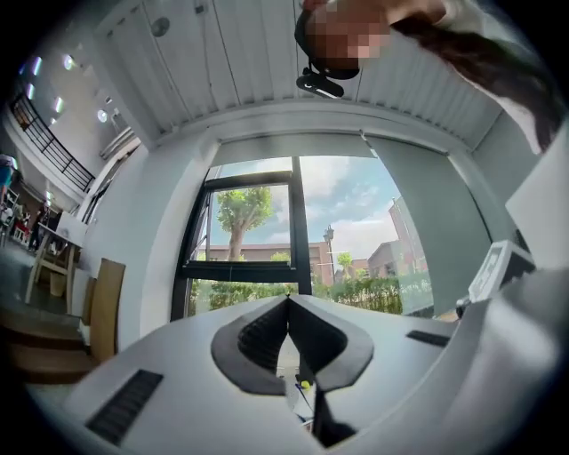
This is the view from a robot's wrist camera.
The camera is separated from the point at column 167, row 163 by 102 centimeters.
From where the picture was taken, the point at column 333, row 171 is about 110 centimeters away.
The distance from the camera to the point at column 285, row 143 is 126 centimeters.
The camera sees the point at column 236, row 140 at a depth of 139 centimeters.
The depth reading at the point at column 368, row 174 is 105 centimeters.
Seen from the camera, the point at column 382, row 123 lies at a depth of 116 centimeters.
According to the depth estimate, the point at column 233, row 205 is 112 centimeters from the camera.
